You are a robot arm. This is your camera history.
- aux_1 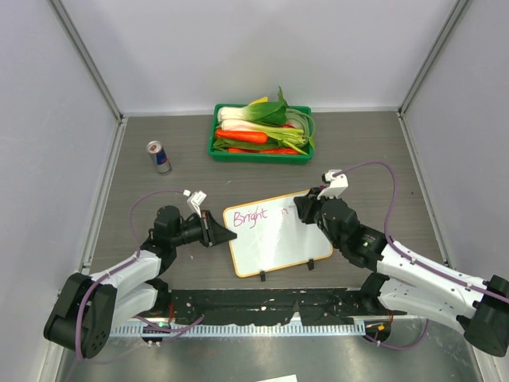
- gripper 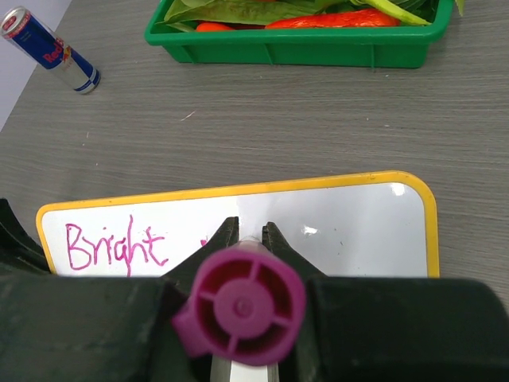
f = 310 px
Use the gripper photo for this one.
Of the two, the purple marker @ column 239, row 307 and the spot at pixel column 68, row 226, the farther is the spot at pixel column 68, row 226.
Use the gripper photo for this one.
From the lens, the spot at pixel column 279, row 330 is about five centimetres away.
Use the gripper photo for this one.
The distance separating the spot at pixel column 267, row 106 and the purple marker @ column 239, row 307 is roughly thirty-six centimetres.
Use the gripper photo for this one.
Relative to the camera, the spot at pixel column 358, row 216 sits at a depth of seventeen centimetres.
